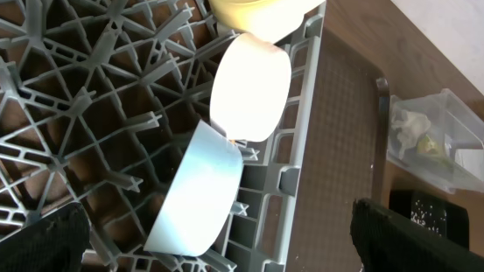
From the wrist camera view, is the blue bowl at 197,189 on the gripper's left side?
Yes.

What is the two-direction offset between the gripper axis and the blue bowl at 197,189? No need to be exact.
Left: 1cm; down: 6cm.

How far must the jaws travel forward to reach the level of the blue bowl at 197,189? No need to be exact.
Approximately 9cm.

